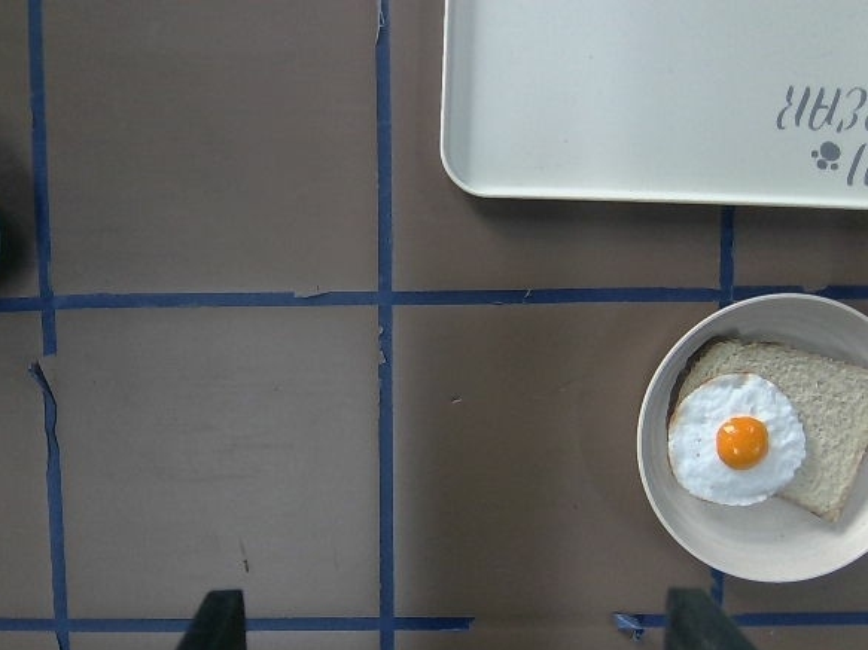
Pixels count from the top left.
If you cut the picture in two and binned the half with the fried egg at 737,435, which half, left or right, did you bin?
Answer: right
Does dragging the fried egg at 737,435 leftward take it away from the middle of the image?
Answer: no
